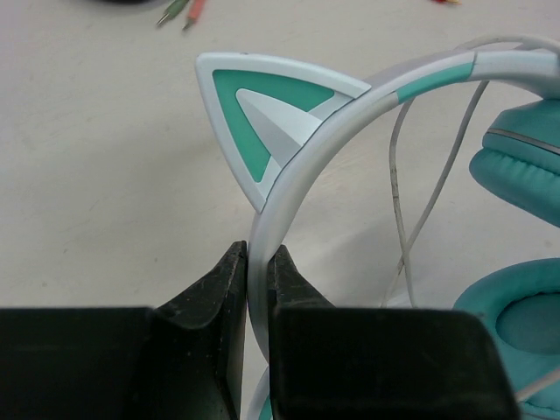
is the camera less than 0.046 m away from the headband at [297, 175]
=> No
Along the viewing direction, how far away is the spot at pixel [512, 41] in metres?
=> 0.308
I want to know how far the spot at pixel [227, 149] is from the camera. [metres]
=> 0.112
